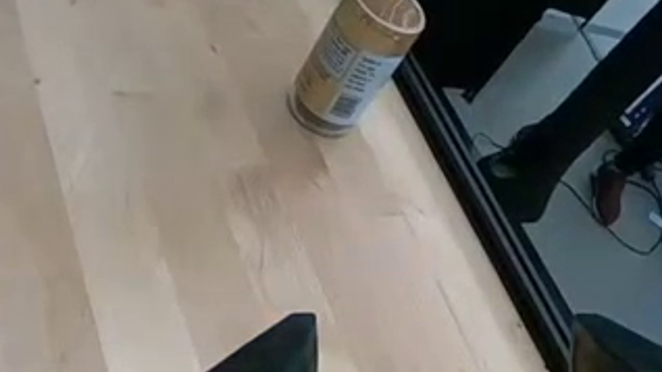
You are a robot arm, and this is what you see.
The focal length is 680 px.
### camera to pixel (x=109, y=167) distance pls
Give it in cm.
42.2cm

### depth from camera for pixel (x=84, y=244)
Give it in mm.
383mm

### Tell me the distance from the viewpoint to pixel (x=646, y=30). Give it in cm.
150.4cm

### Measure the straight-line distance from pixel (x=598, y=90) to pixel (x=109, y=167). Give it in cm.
146.8cm

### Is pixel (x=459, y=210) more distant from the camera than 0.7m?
no

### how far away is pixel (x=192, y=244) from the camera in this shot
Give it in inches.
16.3in

